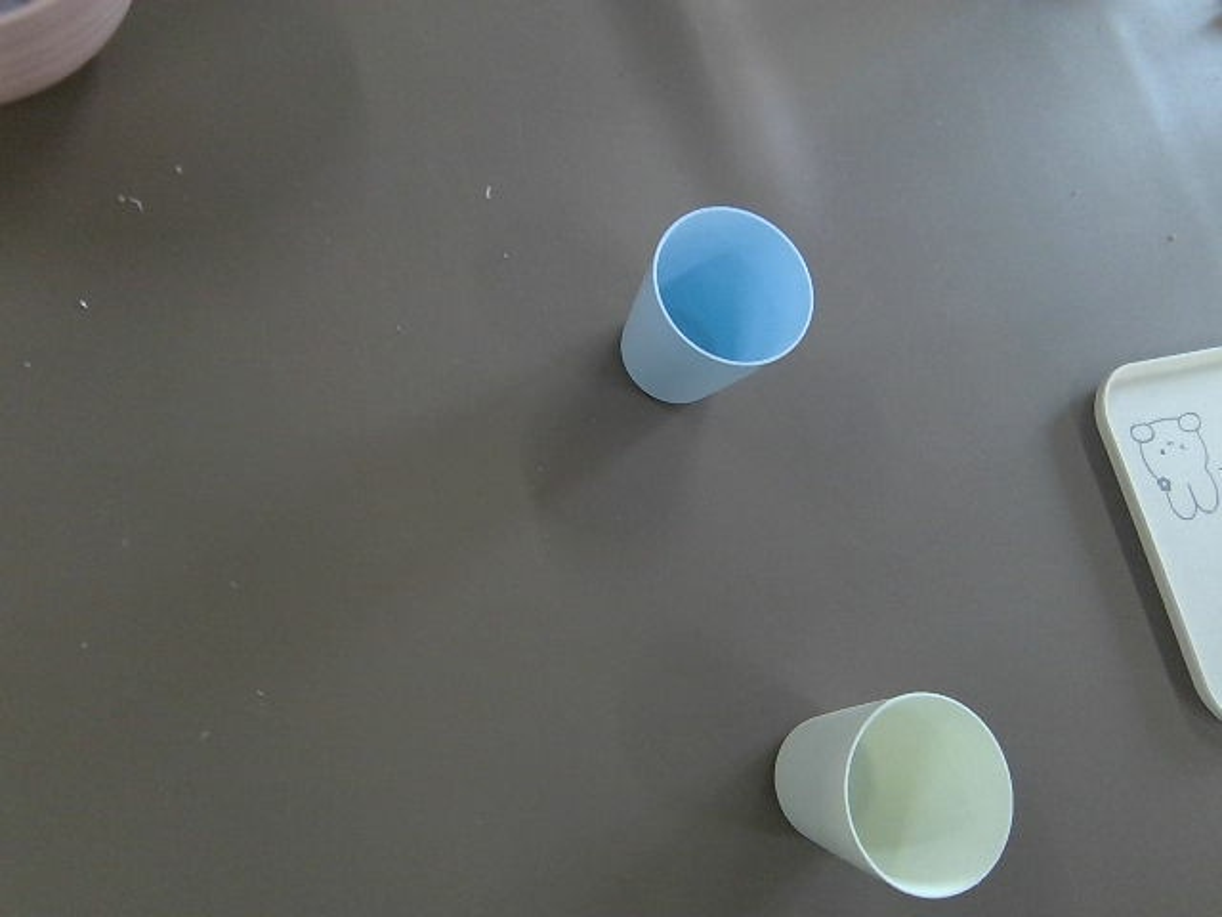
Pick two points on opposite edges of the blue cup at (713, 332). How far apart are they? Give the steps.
Real size ≈ 9.3 cm
Endpoints: (685, 402), (760, 218)
Apparent size = √((760 - 685)² + (402 - 218)²) = 199 px
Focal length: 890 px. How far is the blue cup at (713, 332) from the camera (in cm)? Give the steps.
Distance from the camera = focal length · real size / apparent size = 890 · 9.3 / 199 = 41.6 cm
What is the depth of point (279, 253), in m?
0.420
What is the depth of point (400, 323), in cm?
42.7
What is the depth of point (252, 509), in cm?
38.5
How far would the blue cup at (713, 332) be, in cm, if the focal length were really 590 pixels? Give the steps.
Distance from the camera = focal length · real size / apparent size = 590 · 9.3 / 199 = 27.6 cm
